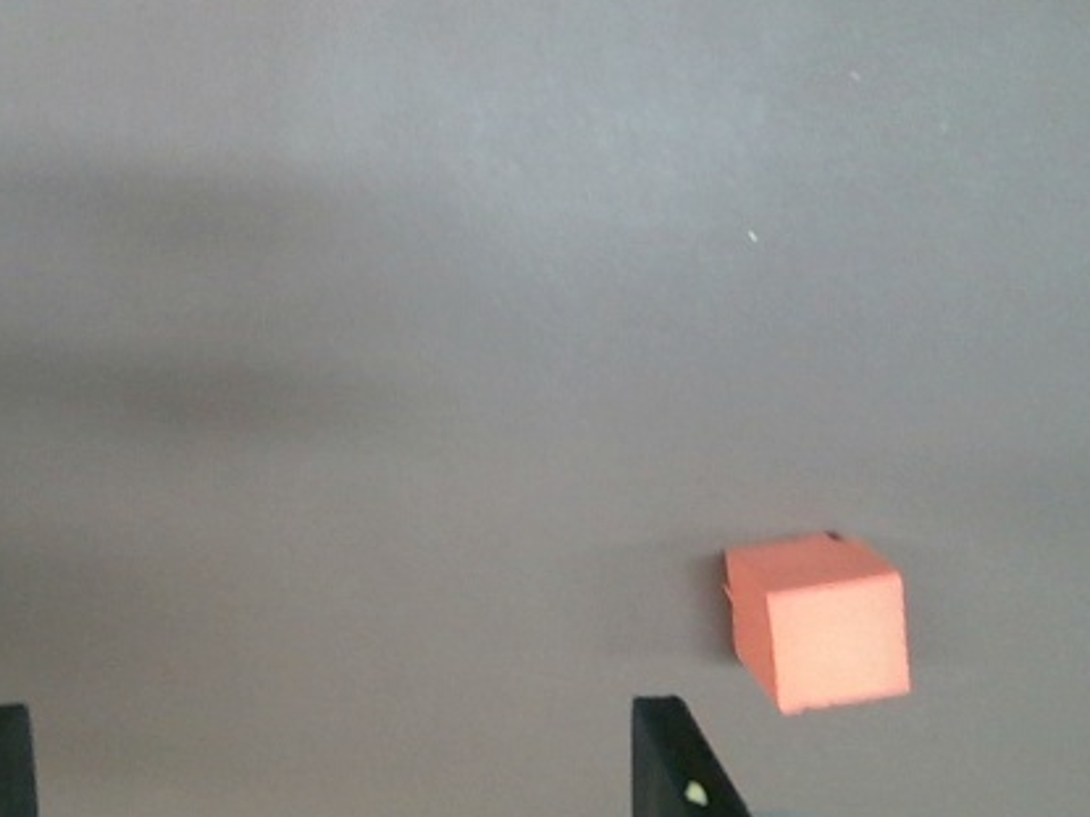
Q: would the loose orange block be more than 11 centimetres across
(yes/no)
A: No.
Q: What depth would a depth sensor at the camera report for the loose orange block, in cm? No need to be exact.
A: The loose orange block sits about 46 centimetres away.
